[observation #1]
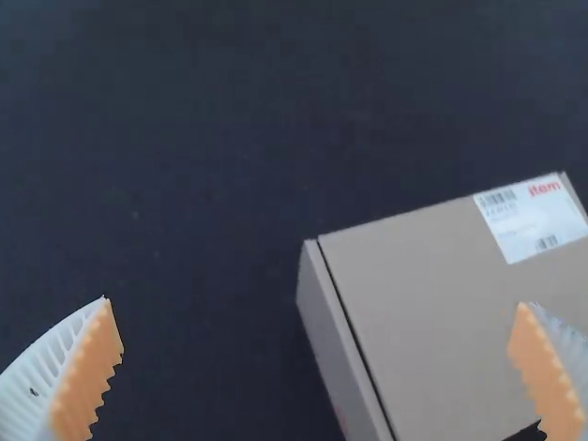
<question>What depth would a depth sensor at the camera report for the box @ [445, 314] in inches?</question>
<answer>The camera is 9.4 inches from the box @ [445, 314].</answer>
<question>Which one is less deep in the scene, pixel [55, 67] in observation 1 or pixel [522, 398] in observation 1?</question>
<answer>Closer: pixel [522, 398] in observation 1</answer>
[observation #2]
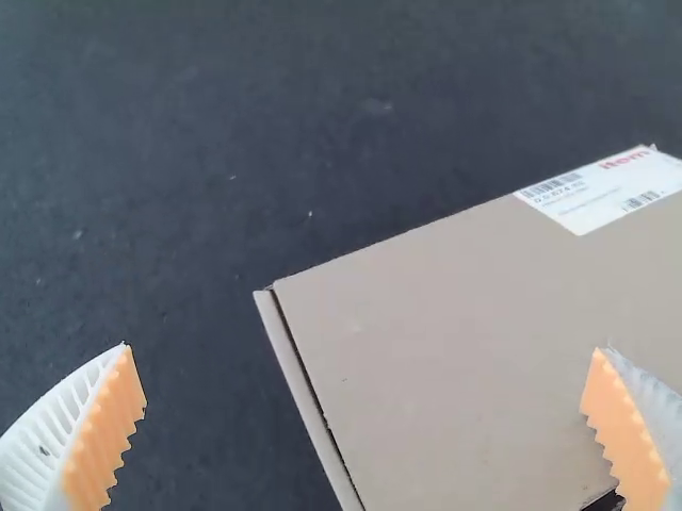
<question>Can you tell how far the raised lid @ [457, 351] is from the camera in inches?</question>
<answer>7.1 inches.</answer>
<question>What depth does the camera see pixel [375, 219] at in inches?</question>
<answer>Roughly 11.9 inches from the viewpoint.</answer>
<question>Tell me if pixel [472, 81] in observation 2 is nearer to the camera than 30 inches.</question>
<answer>yep</answer>
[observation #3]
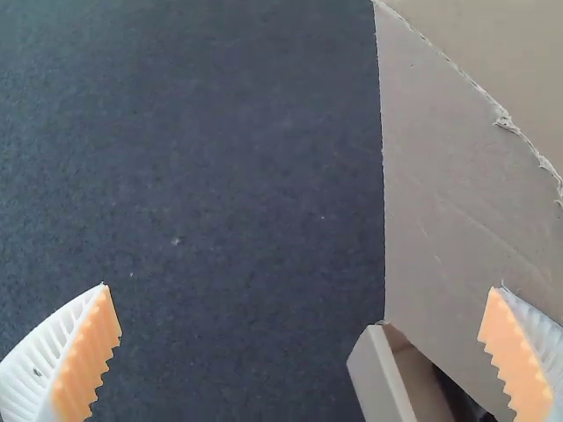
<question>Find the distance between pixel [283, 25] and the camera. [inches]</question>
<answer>Approximately 15.9 inches.</answer>
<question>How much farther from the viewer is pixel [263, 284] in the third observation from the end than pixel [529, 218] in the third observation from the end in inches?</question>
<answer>3.0 inches behind.</answer>
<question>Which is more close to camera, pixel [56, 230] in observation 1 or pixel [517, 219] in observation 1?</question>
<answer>I'd say pixel [517, 219] in observation 1.</answer>
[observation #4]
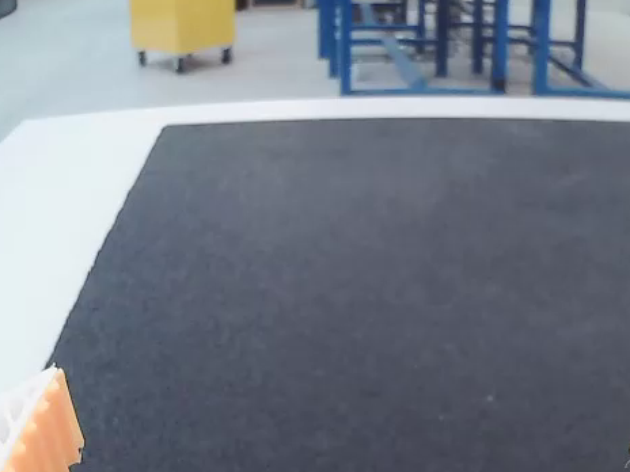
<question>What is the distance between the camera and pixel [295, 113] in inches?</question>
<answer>It's roughly 40.2 inches from the lens.</answer>
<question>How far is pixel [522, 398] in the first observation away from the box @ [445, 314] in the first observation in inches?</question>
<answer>About 2.4 inches.</answer>
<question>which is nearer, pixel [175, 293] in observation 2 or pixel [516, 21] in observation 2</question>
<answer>Pretty sure it's pixel [175, 293] in observation 2.</answer>
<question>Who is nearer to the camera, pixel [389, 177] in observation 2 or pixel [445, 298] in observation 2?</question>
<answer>pixel [445, 298] in observation 2</answer>
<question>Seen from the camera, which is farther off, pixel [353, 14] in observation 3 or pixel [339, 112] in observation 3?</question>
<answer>Pixel [353, 14] in observation 3 is deeper.</answer>
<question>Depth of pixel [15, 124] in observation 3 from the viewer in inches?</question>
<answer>13.6 inches or so.</answer>
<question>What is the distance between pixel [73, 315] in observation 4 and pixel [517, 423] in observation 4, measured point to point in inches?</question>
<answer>About 12.9 inches apart.</answer>
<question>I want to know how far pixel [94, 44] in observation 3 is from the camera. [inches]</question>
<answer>It's about 15.4 inches away.</answer>
